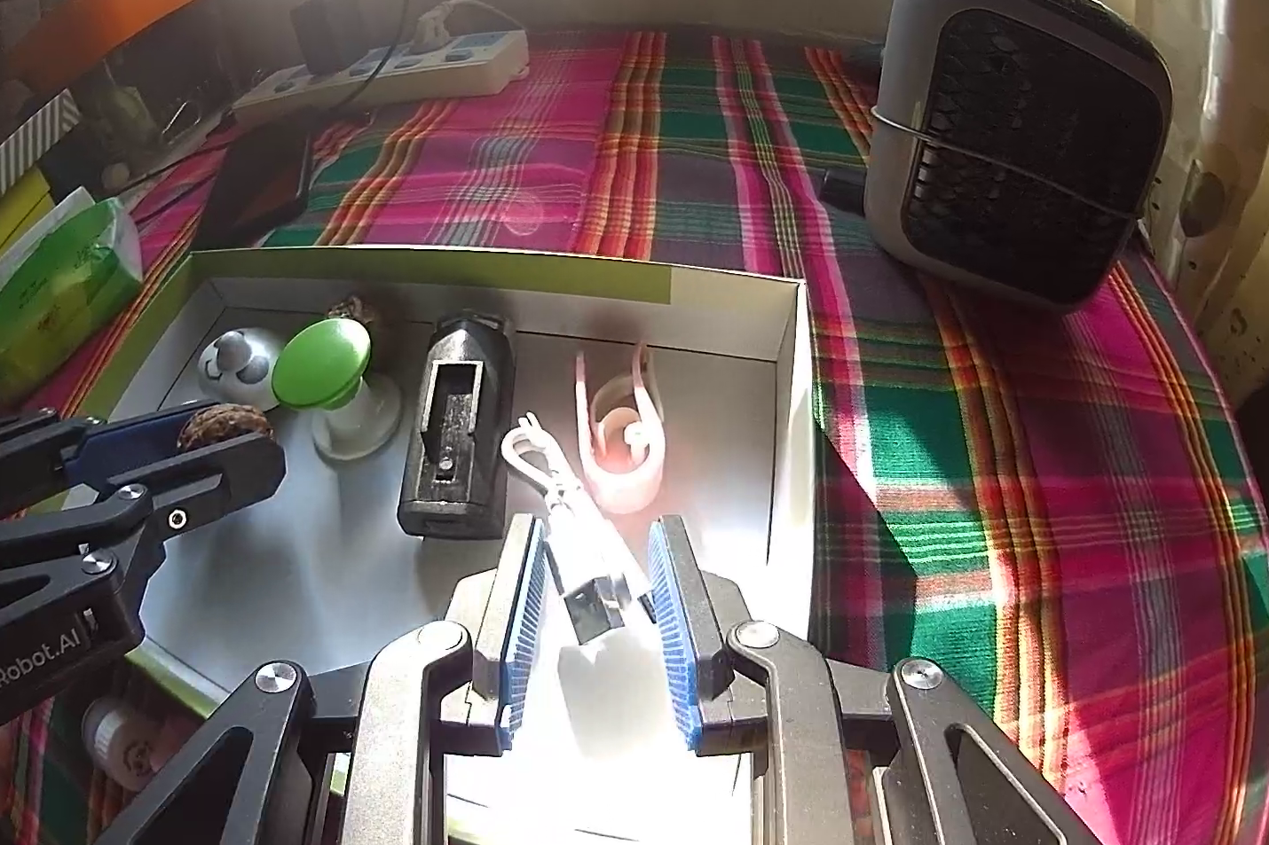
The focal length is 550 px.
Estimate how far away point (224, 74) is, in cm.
42.1
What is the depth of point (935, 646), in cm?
11.2
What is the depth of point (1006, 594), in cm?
11.6
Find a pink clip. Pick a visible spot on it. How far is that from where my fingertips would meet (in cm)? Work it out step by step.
Where the fingertips would meet: pixel (594, 545), depth ≈ 12.9 cm
Pink clip: pixel (621, 454), depth ≈ 14.2 cm
Forward = object depth − fingertip depth = 14.2 − 12.9 = 1.3 cm
Right of the fingertips ≈ 0.7 cm
Down from the fingertips ≈ -2.1 cm
Total distance = √(forward² + right² + down²) = √(1.3² + 0.7² + (-2.1)²) = 2.6 cm
